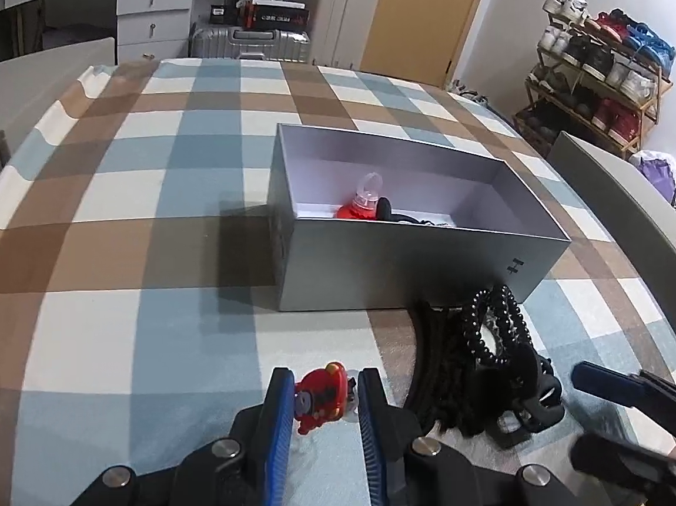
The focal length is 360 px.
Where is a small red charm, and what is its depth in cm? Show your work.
Position in the image: (321, 398)
Edges: (308, 372), (331, 421)
Apparent size = sqrt((331 - 308)^2 + (421 - 372)^2) = 54 px
Real size: about 1.9 cm
Depth = focal length * real size / apparent size = 360 * 1.9 / 54 = 12.7 cm
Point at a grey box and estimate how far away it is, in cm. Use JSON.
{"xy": [418, 266], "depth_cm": 18.5}
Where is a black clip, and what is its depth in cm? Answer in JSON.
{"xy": [531, 406], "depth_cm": 15.4}
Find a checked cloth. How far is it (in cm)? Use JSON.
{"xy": [120, 334], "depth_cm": 16.4}
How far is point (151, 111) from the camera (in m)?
0.32
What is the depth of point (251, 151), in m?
0.30
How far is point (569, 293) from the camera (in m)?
0.27
